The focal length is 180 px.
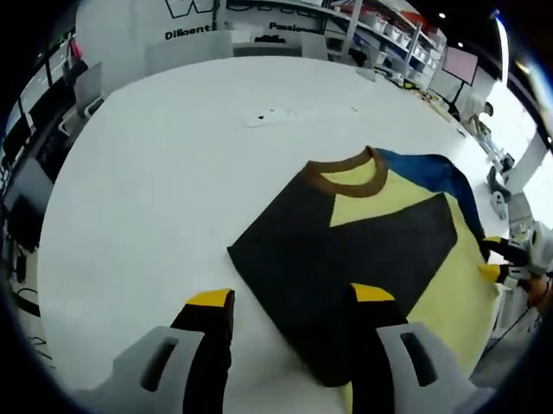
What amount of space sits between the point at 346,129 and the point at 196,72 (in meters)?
0.517

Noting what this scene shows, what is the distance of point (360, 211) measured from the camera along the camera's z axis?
7.42 inches

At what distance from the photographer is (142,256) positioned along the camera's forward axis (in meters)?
0.135

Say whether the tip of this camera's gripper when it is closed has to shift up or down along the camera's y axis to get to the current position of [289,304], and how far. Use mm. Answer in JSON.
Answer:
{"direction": "down", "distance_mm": 25}

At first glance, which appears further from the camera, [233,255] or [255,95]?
[255,95]

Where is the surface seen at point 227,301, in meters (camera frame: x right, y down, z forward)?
(-0.030, 0.053, 0.091)

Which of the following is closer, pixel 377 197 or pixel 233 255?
pixel 233 255

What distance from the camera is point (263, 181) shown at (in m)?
0.200

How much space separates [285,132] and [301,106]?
0.108m

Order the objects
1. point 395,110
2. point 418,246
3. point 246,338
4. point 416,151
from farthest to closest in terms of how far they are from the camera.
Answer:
point 395,110, point 416,151, point 418,246, point 246,338

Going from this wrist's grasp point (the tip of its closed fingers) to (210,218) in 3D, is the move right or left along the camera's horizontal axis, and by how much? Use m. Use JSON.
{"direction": "left", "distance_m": 0.065}

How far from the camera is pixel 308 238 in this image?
163 millimetres

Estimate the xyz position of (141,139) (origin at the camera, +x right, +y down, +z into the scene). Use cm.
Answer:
(-23.3, -11.3, 22.5)

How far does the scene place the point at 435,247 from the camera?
17.1 cm

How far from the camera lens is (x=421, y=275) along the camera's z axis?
152 millimetres

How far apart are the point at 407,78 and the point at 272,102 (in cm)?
400.3

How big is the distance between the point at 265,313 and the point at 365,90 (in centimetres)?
66.9

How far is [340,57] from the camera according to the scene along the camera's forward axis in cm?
163.1

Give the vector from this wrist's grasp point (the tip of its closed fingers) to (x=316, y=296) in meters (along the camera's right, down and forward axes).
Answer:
(0.032, 0.022, 0.010)

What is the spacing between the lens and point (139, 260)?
132 mm

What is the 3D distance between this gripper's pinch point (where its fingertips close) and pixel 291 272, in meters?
0.023

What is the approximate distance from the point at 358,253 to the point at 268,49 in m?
2.039

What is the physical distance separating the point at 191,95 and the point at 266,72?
0.814 feet

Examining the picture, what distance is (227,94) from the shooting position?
32.2 cm

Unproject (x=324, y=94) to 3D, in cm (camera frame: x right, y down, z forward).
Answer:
(10.6, -27.4, 37.7)

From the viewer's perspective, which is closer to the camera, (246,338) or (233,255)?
(246,338)

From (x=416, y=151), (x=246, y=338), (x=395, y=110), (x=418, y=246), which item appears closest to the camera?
(x=246, y=338)
